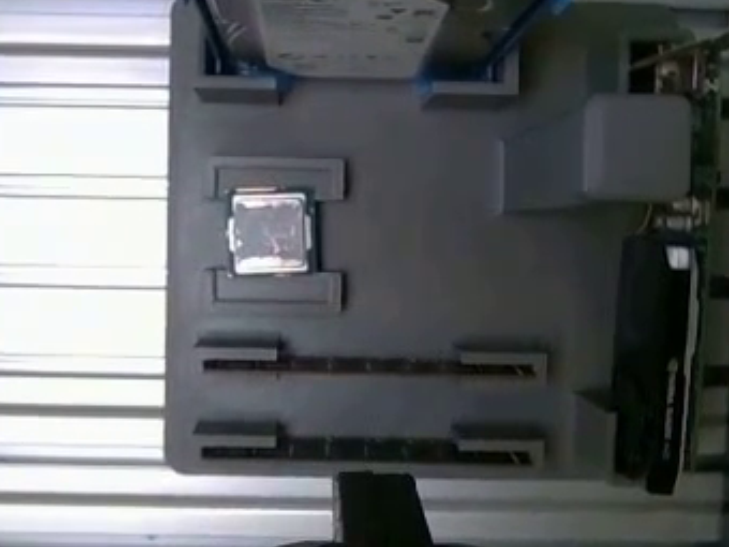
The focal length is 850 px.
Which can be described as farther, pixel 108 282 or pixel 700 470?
pixel 700 470

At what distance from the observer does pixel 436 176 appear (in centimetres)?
36.3

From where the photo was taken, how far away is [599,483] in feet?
1.258

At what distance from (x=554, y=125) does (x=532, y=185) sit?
0.036 meters

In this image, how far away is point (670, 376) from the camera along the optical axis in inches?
11.93

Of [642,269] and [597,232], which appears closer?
[642,269]

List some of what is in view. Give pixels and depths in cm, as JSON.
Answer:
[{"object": "gray tray", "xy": [421, 271], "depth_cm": 36.4}]

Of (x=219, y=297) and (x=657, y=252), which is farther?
(x=219, y=297)

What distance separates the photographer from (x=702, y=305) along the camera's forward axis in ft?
0.980

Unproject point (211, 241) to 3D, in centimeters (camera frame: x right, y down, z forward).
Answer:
(-6.5, -1.3, 35.4)

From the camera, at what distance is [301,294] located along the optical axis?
0.354 metres

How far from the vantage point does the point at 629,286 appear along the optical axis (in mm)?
334

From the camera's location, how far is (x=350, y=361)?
0.363 meters

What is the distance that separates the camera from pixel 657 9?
373mm

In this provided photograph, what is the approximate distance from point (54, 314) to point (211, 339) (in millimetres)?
72

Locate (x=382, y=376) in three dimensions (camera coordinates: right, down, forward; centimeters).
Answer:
(0.7, 4.4, 36.4)

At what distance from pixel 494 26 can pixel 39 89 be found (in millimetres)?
200

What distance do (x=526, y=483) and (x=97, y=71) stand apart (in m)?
0.261
